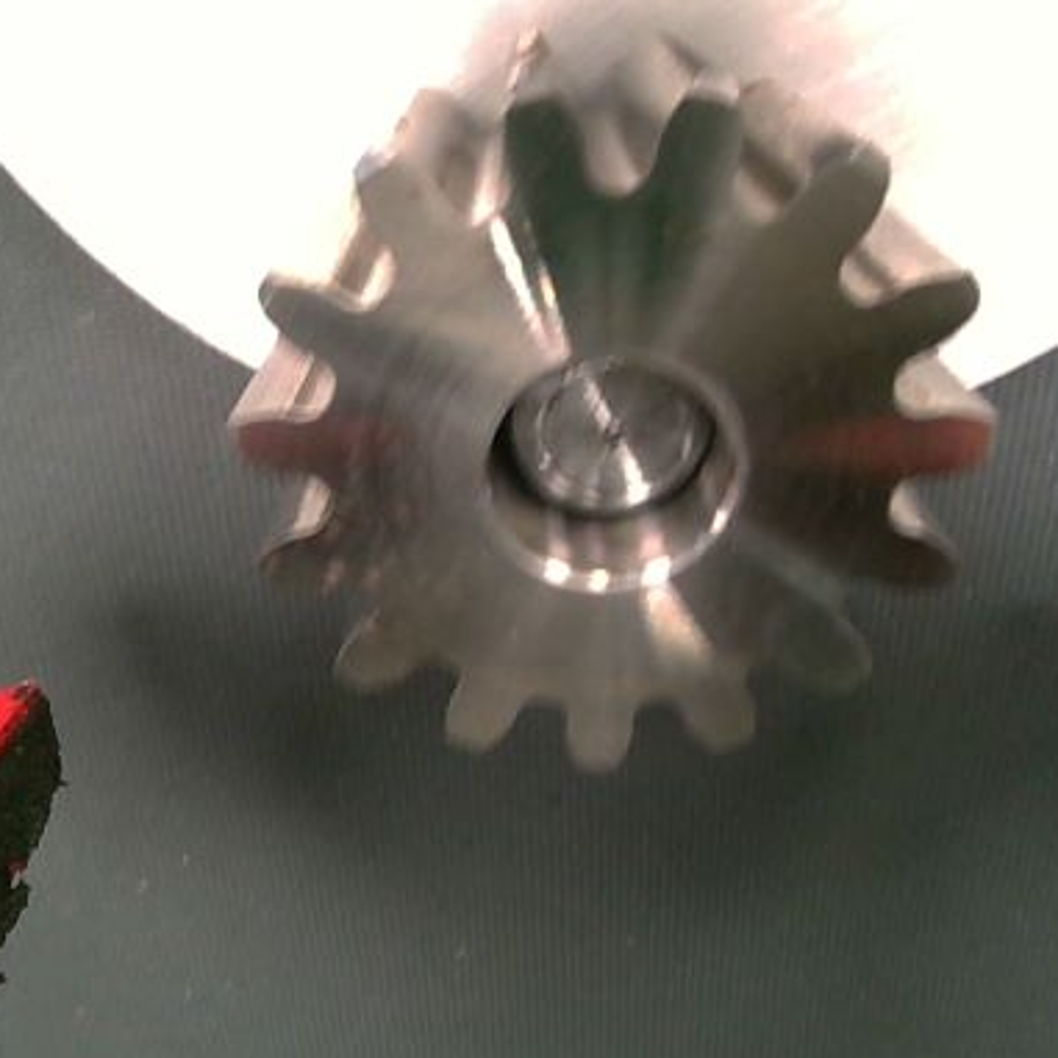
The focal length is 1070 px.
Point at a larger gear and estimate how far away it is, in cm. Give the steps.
Location: (603, 401)
Opposite edges: (404, 675), (845, 136)
Apparent span = √((845 − 404)² + (675 − 136)²) = 696 px
Physical span ≈ 4.8 cm
Depth = focal length × physical span ÷ apparent span = 1070 × 4.8 ÷ 696 = 7.4 cm
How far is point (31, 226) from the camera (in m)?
0.102
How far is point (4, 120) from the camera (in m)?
0.092
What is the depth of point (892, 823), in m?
0.135
